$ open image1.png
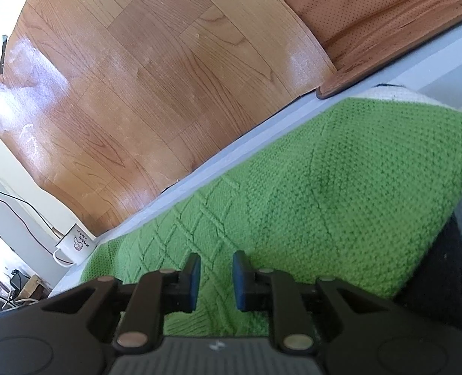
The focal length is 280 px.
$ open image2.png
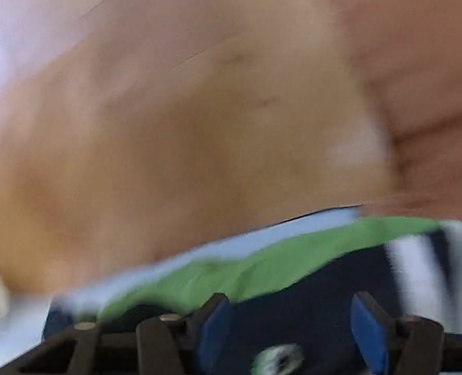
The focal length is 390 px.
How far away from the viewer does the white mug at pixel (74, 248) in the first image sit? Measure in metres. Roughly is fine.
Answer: 0.63
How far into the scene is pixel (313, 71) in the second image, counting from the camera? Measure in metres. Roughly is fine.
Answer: 0.33
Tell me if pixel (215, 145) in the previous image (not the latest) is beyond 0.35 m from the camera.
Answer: yes
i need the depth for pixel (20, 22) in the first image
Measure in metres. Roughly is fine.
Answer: 0.42
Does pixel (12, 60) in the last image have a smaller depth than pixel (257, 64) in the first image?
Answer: no
